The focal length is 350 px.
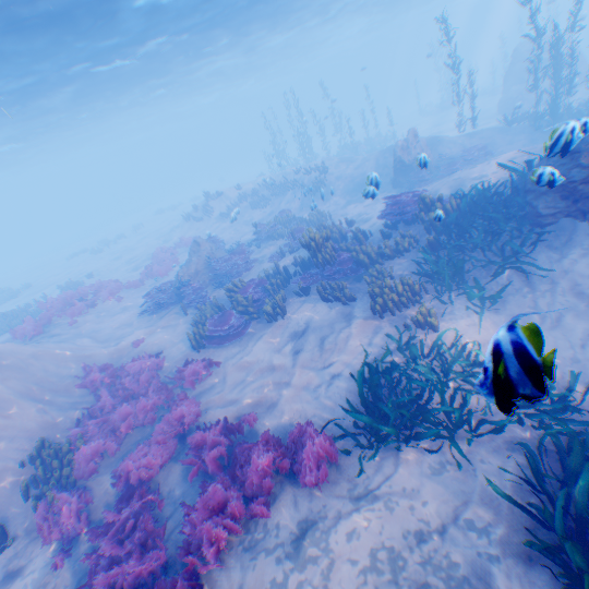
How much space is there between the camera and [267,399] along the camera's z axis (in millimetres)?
8687

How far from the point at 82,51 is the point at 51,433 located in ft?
70.6

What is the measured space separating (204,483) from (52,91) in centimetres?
3000

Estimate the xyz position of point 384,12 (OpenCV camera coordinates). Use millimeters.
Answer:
(11399, -35781, 44883)

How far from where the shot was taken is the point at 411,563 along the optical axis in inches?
175

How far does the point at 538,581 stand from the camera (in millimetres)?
4014

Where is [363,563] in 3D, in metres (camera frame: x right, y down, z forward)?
(0.90, 3.52, 4.55)

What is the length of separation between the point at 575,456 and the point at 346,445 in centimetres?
348

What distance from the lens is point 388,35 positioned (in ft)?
235

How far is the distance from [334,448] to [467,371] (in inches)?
133

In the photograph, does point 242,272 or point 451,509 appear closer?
point 451,509

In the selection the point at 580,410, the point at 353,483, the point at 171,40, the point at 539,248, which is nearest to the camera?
the point at 353,483

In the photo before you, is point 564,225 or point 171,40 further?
point 171,40

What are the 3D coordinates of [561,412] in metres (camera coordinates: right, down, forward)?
(4.71, 2.10, 6.25)

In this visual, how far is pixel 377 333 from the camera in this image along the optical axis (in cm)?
933

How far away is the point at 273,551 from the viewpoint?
5.04 meters

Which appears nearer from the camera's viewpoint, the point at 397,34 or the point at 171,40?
the point at 171,40

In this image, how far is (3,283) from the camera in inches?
1666

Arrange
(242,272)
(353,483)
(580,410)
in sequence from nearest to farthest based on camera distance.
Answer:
(353,483)
(580,410)
(242,272)

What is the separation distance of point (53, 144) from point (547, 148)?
2194 inches

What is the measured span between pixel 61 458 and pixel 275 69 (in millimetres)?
62561

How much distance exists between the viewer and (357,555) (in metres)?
4.66

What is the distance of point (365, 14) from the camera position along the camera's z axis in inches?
1638
